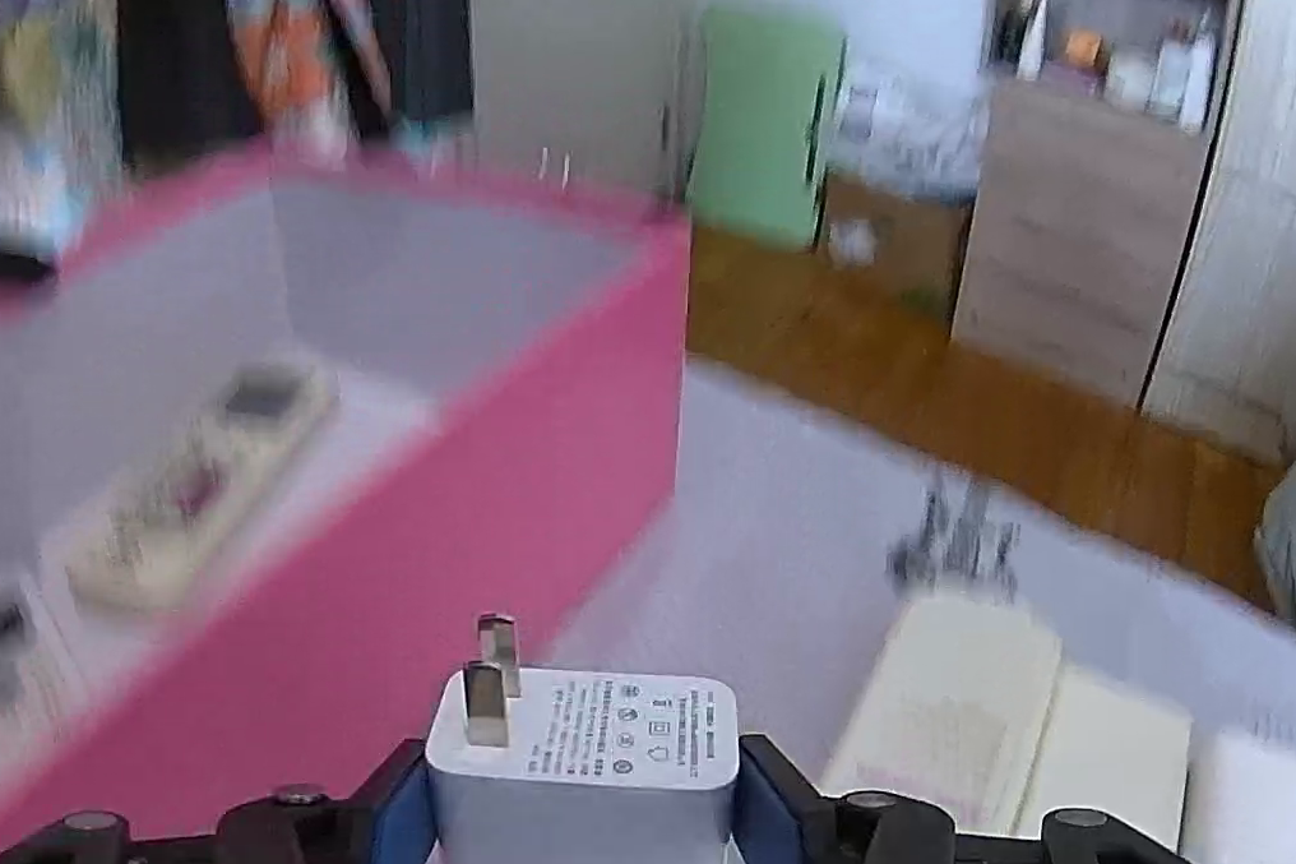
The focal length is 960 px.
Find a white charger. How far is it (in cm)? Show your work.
Location: (582, 809)
Opposite edges: (434, 791), (727, 838)
Size in pixels = √((727 - 434)² + (838 - 791)²) = 297 px
Physical size ≈ 3.9 cm
Depth = focal length · physical size / size in pixels = 960 · 3.9 / 297 = 12.6 cm
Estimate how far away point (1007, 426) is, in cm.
171.1
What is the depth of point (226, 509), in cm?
32.7
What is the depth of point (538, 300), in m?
0.348
